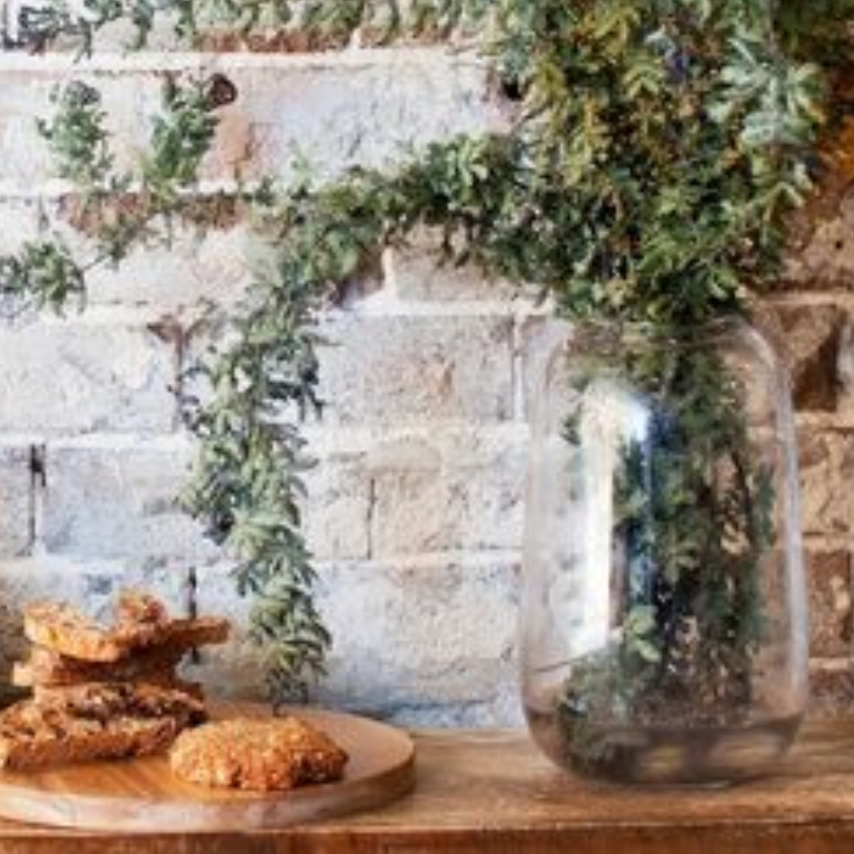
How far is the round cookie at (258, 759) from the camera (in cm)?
147.1
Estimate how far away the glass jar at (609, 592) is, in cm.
150.9
